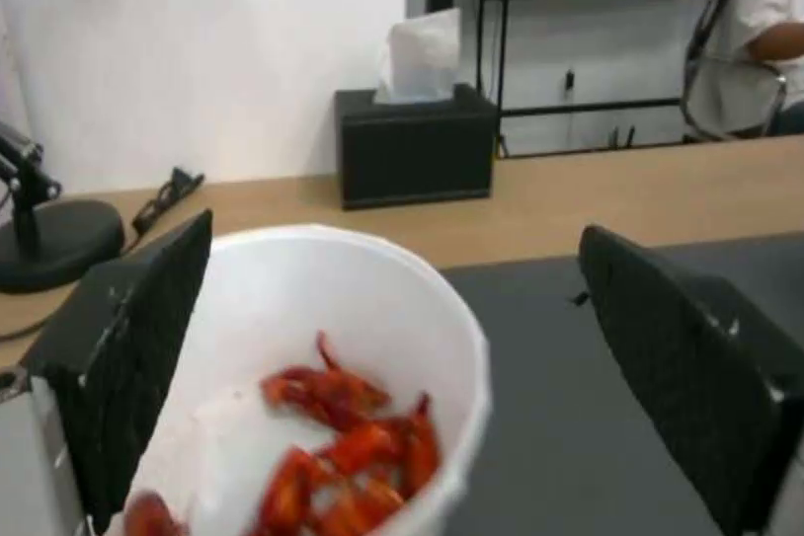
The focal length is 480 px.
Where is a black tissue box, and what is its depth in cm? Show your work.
Position in the image: (405, 154)
Endpoints: (336, 150), (494, 142)
Apparent span = √((494 − 336)² + (150 − 142)²) = 158 px
Real span ≈ 20.8 cm
Depth = focal length × real span ÷ apparent span = 480 × 20.8 ÷ 158 = 63.2 cm
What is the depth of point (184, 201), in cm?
68.2
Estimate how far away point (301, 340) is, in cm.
37.7
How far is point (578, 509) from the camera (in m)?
0.300
